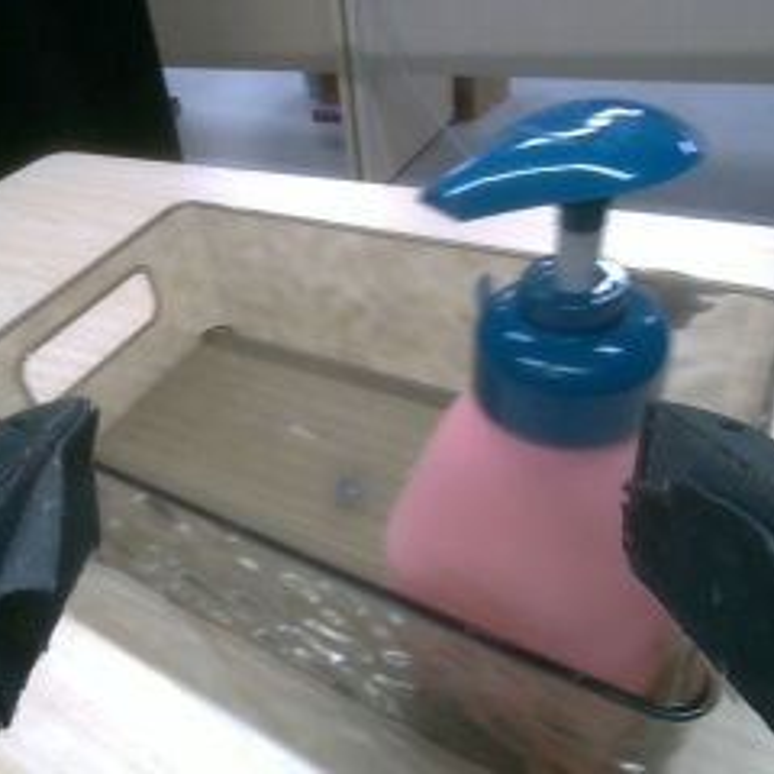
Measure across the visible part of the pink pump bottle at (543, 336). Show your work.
Physical size ≈ 10.7 cm
Edge pixels: (531, 648), (552, 107)
Size in pixels = sqrt((552 - 531)^2 + (648 - 107)^2) = 541 px
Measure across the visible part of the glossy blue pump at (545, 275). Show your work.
Physical size ≈ 6.0 cm
Edge pixels: (518, 432), (576, 105)
Size in pixels = sqrt((576 - 518)^2 + (432 - 105)^2) = 332 px
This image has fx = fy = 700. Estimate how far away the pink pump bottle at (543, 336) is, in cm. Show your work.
Distance = focal length * physical size / size in pixels = 700 * 10.7 / 541 = 13.8 cm
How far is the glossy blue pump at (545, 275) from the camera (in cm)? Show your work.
Distance = focal length * physical size / size in pixels = 700 * 6.0 / 332 = 12.7 cm
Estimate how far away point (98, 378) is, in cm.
32.8
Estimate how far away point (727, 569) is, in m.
0.078
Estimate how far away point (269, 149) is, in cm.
230.5
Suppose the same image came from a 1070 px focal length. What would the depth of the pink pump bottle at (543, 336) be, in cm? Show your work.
Distance = focal length * physical size / size in pixels = 1070 * 10.7 / 541 = 21.2 cm
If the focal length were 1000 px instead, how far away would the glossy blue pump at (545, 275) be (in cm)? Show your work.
Distance = focal length * physical size / size in pixels = 1000 * 6.0 / 332 = 18.1 cm
